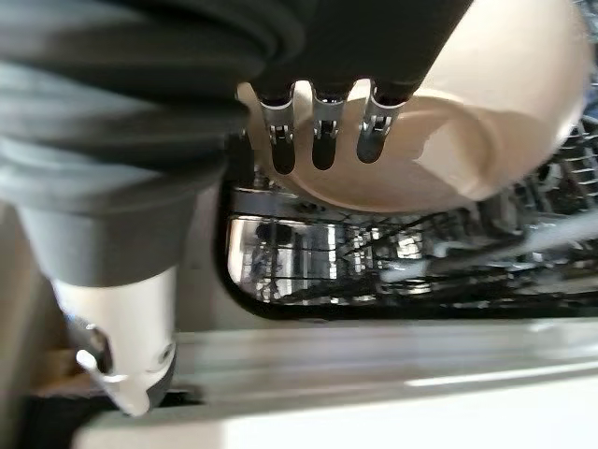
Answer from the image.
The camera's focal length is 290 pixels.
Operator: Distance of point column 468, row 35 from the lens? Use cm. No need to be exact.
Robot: Approximately 12cm.
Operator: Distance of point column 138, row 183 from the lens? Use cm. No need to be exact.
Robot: Approximately 5cm.
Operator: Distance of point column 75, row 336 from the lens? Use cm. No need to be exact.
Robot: Approximately 7cm.
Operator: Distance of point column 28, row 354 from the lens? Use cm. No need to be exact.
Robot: Approximately 11cm.
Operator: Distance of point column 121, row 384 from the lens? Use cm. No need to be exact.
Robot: Approximately 8cm.
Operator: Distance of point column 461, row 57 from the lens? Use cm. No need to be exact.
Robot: Approximately 13cm.
